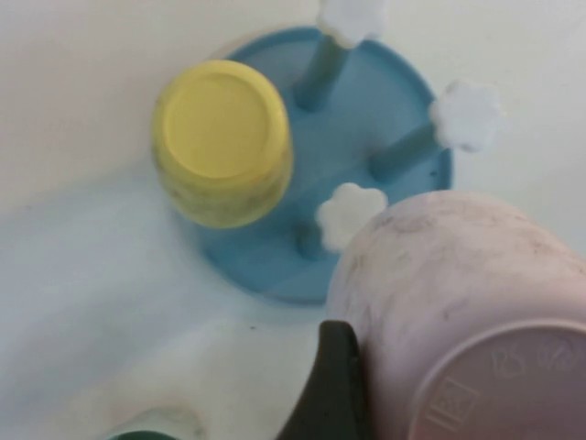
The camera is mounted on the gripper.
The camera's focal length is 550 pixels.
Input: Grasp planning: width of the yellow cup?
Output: 5.7 cm
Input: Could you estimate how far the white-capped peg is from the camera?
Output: 23.0 cm
